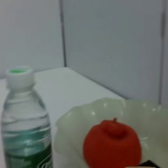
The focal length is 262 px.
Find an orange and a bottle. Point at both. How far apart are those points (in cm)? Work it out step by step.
Orange: pixel (112, 144), depth ≈ 37.5 cm
Bottle: pixel (24, 133), depth ≈ 30.0 cm
Offset across the image ≈ 11.5 cm
Depth offset = 37.5 − 30.0 = 7.5 cm
Total distance = √(offset across the image² + depth offset²) = √(11.5² + 7.5²) = 13.7 cm
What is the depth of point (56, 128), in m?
0.508
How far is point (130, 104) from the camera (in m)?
0.496
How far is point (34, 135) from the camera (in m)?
0.304
